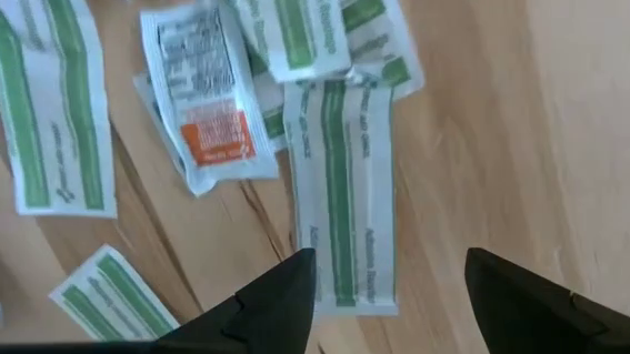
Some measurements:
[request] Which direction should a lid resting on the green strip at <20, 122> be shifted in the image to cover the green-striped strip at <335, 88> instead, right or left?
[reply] right
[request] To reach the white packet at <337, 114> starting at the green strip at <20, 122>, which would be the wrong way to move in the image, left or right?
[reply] left
